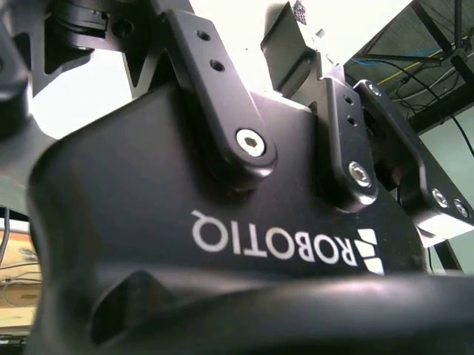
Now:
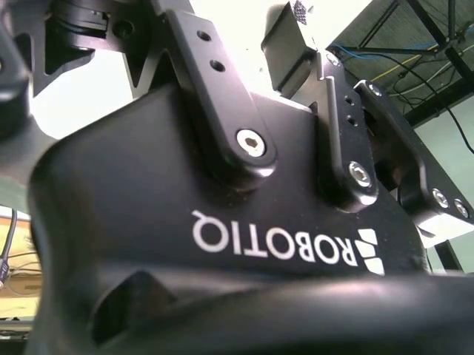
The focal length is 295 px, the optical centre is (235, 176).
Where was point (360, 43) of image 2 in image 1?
[363, 49]
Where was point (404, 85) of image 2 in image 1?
[407, 91]
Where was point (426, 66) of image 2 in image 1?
[429, 71]
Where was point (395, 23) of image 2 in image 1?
[398, 29]
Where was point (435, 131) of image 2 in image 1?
[439, 138]
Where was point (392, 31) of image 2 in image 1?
[395, 37]
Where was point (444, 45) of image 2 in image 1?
[450, 53]
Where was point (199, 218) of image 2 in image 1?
moved
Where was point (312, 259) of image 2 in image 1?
moved
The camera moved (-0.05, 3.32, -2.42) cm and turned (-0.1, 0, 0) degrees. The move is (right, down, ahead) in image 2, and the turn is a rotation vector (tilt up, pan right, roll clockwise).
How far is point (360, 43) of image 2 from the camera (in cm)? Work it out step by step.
In image 1: (363, 49)
Lens distortion: small
With the camera's turn undone = (363, 49) rotated by (0.1, 0, 0) degrees = (363, 48)
Shift in y = 48 − 43 = 5 px, too small to triangulate
Depth by eye ≈ 124.5 cm
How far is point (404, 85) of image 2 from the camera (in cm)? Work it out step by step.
In image 1: (407, 91)
Lens distortion: small
With the camera's turn undone = (407, 91) rotated by (0.1, 0, 0) degrees = (407, 90)
Shift in y = 90 − 85 = 5 px, too small to triangulate
Depth by eye ≈ 147.8 cm
